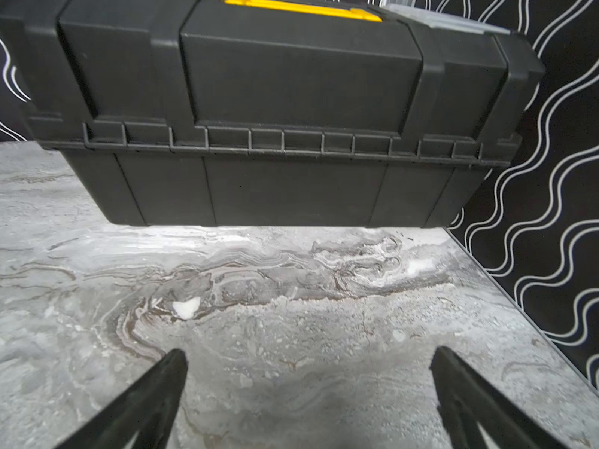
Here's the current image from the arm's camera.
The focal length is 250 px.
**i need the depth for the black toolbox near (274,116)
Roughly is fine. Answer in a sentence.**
From where the picture was taken, the black toolbox near (274,116) is about 0.20 meters away.

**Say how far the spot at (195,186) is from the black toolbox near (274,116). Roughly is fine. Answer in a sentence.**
The segment joining the spot at (195,186) and the black toolbox near (274,116) has a length of 0.10 meters.

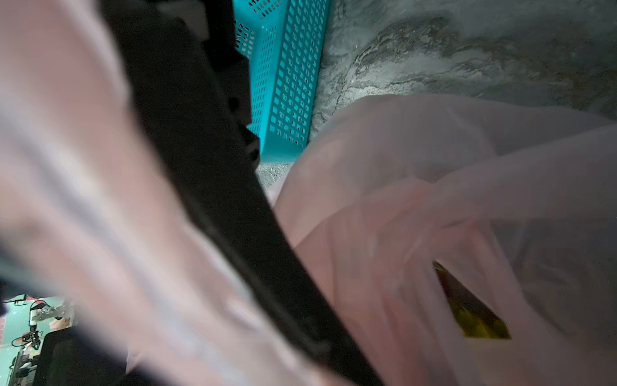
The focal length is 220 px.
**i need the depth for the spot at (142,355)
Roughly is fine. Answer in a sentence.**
From where the picture was taken, the spot at (142,355) is about 0.06 meters away.

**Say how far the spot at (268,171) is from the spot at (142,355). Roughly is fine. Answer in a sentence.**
The segment joining the spot at (268,171) and the spot at (142,355) has a length of 0.34 meters.

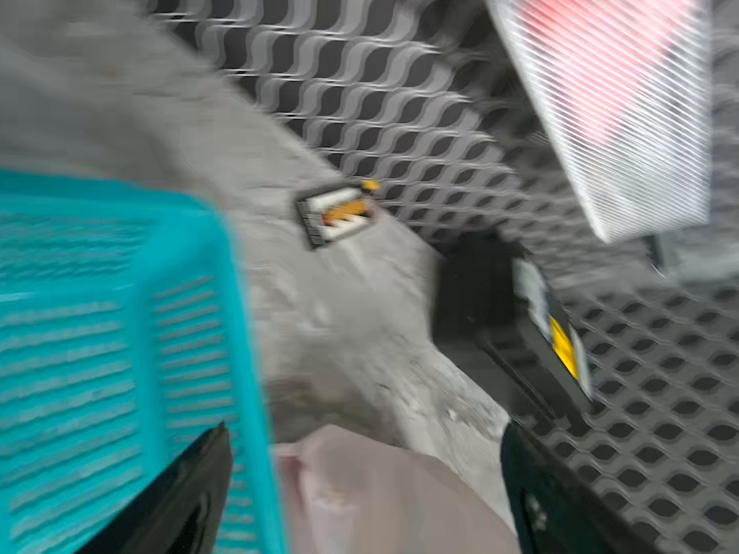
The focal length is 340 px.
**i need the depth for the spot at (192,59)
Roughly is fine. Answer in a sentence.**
From where the picture was taken, the spot at (192,59) is about 0.38 meters away.

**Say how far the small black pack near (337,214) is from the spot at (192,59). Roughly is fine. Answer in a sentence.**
The segment joining the small black pack near (337,214) and the spot at (192,59) has a length of 0.25 meters.

